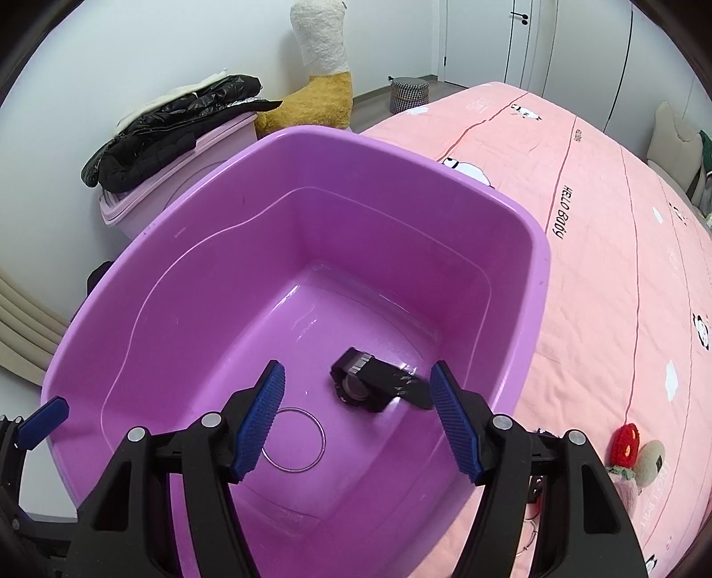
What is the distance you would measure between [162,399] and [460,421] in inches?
11.28

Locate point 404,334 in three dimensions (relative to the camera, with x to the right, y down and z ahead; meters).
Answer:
(0.054, 0.035, 0.312)

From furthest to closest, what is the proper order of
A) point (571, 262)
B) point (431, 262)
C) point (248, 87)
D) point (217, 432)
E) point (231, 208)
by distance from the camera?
point (248, 87), point (571, 262), point (431, 262), point (231, 208), point (217, 432)

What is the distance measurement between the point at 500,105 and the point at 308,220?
2.818ft

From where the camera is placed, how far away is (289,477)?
0.786 ft

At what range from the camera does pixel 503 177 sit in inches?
17.47

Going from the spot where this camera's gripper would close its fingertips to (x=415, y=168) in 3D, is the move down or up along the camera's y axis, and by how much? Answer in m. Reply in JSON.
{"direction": "up", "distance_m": 0.139}

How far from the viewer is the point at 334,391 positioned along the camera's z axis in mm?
283

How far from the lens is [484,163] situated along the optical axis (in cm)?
46.3

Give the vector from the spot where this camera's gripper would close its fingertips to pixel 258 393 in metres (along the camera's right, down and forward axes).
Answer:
(-0.037, -0.004, -0.038)

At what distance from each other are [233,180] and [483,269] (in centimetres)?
22.3

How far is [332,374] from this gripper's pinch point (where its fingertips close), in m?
0.145

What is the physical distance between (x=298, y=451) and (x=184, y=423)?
0.477 feet

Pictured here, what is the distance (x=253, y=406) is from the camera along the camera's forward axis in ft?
0.272

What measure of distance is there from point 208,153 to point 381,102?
1.564 m

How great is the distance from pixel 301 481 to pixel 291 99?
1.482 metres

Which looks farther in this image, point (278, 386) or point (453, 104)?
point (453, 104)

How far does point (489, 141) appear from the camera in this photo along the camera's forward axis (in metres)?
0.508

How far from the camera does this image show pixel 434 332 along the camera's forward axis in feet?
1.010

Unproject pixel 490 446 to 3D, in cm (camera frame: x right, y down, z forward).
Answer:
(3.9, 4.2, 6.6)

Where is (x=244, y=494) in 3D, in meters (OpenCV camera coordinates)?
(-0.124, 0.210, 0.229)

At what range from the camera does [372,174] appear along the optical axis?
21.3 cm

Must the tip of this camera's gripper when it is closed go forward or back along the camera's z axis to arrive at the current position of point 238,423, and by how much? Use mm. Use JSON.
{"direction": "back", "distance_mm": 55}

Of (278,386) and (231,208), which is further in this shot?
(231,208)

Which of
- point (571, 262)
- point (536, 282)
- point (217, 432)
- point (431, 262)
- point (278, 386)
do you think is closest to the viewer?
point (217, 432)

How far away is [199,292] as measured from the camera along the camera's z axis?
0.738ft

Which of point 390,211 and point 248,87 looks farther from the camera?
point 248,87
